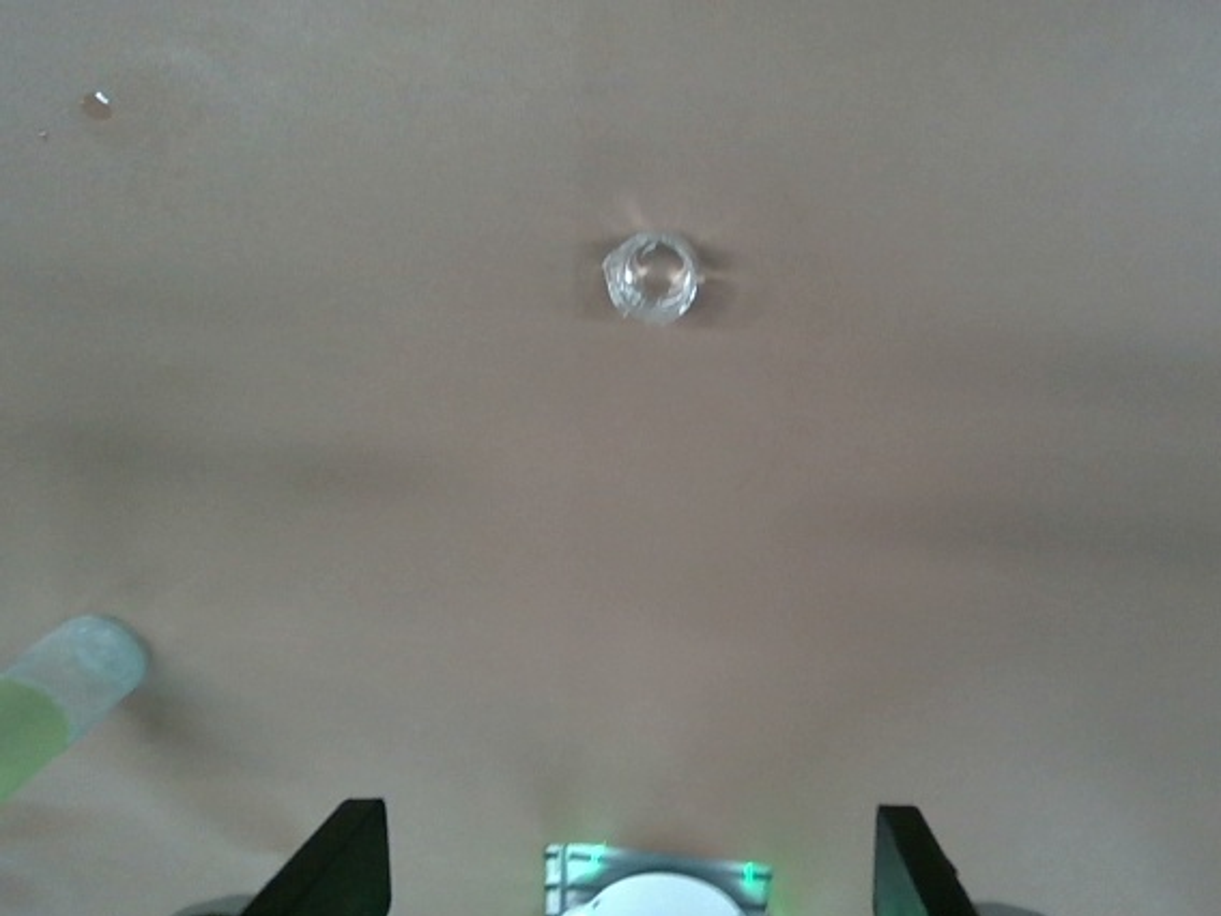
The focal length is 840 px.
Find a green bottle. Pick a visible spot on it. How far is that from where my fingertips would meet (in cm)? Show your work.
Where the fingertips would meet: at (638, 822), depth ≈ 16.4 cm
Green bottle: at (82, 665), depth ≈ 61.2 cm
Ahead = object depth − fingertip depth = 61.2 − 16.4 = 44.8 cm
Right of the fingertips ≈ -44.3 cm
Down from the fingertips ≈ 4.9 cm
Total distance = √(ahead² + right² + down²) = √(44.8² + (-44.3)² + 4.9²) = 63.2 cm
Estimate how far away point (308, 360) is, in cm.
54.6
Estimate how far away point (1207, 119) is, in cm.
45.2
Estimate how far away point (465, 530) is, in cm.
59.3
